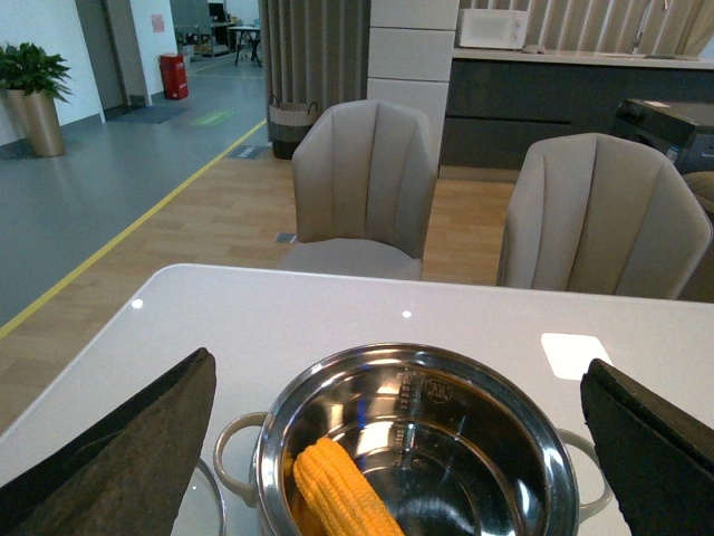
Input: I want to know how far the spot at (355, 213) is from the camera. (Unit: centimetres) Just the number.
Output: 160
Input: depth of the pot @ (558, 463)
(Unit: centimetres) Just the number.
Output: 34
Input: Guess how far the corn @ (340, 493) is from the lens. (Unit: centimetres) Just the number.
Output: 34
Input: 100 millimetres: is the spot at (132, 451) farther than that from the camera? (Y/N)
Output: N
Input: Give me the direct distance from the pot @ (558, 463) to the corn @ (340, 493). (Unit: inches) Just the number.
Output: 7
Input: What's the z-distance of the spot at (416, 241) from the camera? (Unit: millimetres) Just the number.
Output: 1488
